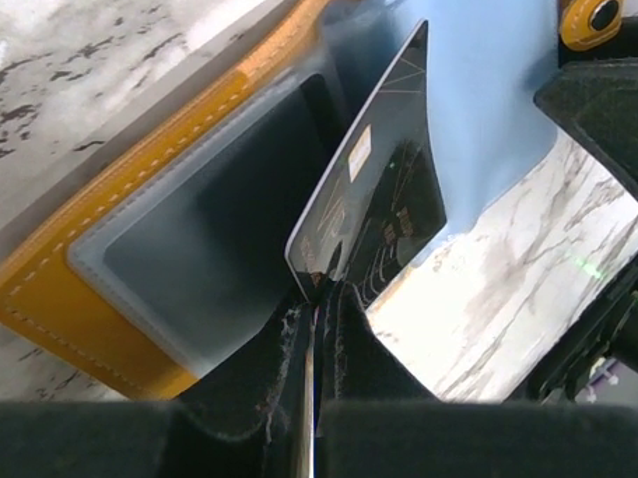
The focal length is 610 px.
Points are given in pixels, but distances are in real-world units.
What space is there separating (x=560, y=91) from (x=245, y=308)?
10.0cm

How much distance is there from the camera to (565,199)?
263mm

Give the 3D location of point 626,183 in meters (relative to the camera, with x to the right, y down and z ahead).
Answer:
(0.086, -0.015, 0.165)

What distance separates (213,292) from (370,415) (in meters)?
0.11

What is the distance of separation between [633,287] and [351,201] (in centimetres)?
33.6

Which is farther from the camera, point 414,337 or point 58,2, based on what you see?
point 414,337

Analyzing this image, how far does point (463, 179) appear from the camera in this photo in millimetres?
171

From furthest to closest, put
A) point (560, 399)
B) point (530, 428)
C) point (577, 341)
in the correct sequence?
point (560, 399)
point (577, 341)
point (530, 428)

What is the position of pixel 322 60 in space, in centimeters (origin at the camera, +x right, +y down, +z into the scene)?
(0.1, -3.7, 12.5)

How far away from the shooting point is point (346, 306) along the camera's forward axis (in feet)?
0.40

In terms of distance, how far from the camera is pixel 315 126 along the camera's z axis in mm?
131

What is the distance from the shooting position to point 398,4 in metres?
0.12

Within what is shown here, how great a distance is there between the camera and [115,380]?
131 millimetres

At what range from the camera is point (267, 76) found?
0.12 m

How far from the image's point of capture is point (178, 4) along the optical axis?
0.10 meters

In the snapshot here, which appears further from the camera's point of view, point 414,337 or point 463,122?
point 414,337

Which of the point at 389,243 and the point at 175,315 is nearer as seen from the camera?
the point at 175,315

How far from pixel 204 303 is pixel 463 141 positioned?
8.0 cm

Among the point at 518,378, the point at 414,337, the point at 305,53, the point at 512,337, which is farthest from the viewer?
the point at 518,378

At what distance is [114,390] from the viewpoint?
5.51 inches

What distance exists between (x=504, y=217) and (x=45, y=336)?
0.558 ft

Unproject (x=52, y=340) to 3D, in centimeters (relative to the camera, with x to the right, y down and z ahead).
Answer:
(-4.9, 1.9, 11.5)
